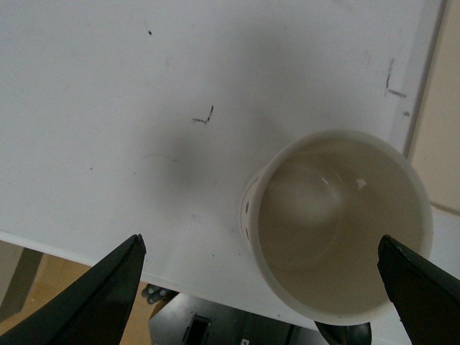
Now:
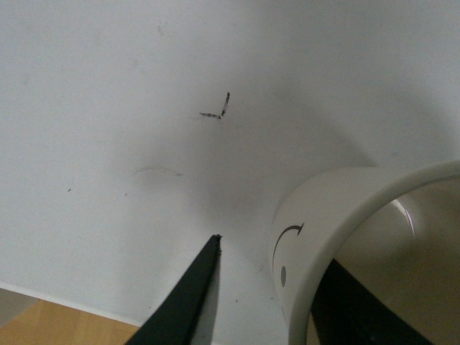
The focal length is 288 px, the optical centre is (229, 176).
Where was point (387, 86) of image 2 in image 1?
[320, 109]
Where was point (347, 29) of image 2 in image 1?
[294, 70]
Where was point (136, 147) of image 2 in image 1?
[145, 140]
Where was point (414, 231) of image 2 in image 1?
[338, 206]
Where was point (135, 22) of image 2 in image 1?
[149, 55]
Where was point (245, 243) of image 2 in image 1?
[220, 212]
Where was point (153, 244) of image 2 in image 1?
[152, 210]
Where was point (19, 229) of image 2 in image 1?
[48, 196]
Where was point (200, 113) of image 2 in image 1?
[192, 119]
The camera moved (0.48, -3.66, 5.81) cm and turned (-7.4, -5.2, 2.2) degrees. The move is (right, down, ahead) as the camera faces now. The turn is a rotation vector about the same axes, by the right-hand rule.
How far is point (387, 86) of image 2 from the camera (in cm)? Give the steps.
Same point in image 1: (320, 109)
Lens distortion: small
Corrected for the turn = (320, 109) rotated by (7.4, 5.2, -2.2) degrees = (351, 61)
Parallax in x = 351 - 387 = -36 px
Pixels from centre = 351 - 229 = 122 px
Depth = (focal length * move right - pixels from centre * move ahead) / parallax = (288 * 0.48 - 122 * 5.81) / (-36) = (138.24 - 708.82) / (-36) = -570.58 / (-36) = 15.8 cm
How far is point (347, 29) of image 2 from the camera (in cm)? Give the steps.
Same point in image 1: (294, 70)
Lens distortion: small
Corrected for the turn = (294, 70) rotated by (7.4, 5.2, -2.2) degrees = (322, 19)
Parallax in x = 322 - 347 = -25 px
Pixels from centre = 322 - 229 = 93 px
Depth = (focal length * move right - pixels from centre * move ahead) / parallax = (288 * 0.48 - 93 * 5.81) / (-25) = (138.24 - 540.33) / (-25) = -402.09 / (-25) = 16.1 cm
